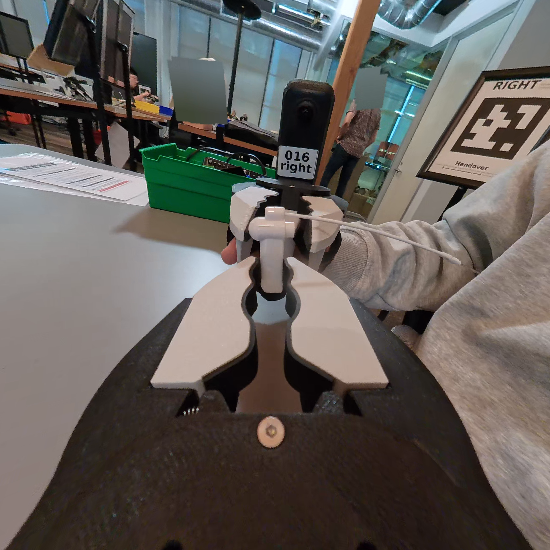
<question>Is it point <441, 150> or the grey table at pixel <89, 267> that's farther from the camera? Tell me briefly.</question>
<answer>Point <441, 150>, I'd say.</answer>
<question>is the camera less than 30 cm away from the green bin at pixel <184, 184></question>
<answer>No</answer>
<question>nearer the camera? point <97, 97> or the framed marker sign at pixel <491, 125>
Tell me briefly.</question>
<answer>The framed marker sign at pixel <491, 125>, I think.</answer>
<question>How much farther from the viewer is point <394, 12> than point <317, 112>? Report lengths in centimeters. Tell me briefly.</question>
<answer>About 260.2 cm.</answer>
